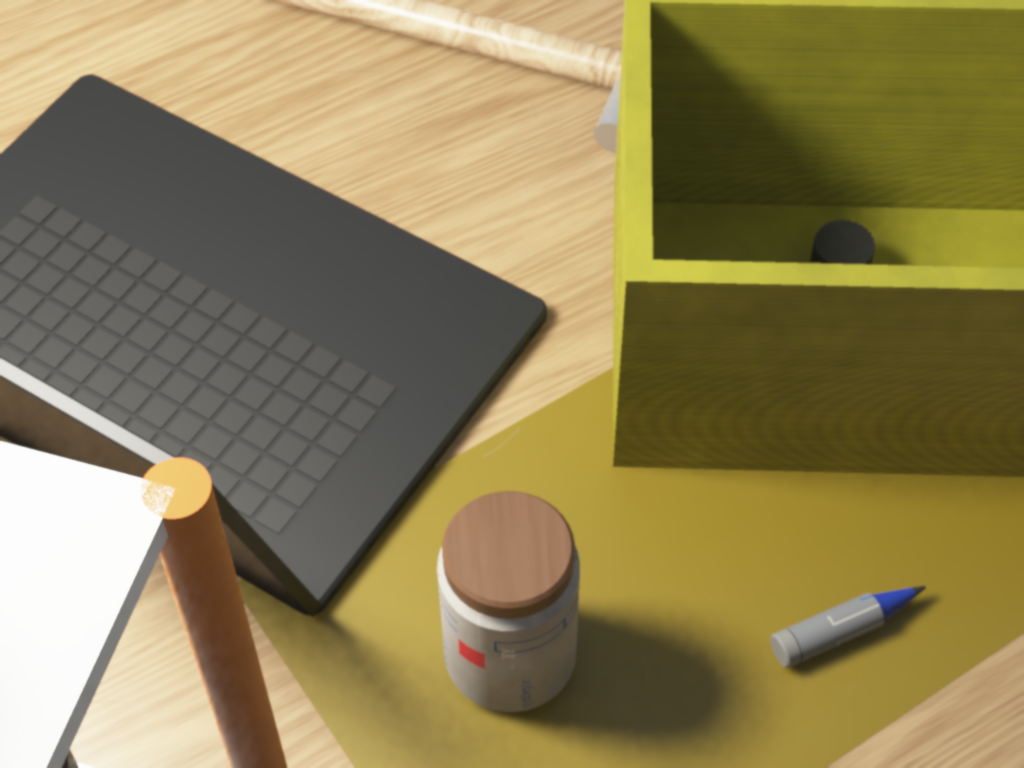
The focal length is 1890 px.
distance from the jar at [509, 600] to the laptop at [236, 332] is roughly 0.296 m
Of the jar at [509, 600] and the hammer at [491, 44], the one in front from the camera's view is the jar.
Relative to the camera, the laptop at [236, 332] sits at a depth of 1.082 m.
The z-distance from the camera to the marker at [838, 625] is 0.968 m.
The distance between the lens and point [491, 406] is 1.067 m.
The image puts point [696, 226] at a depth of 1.134 m.
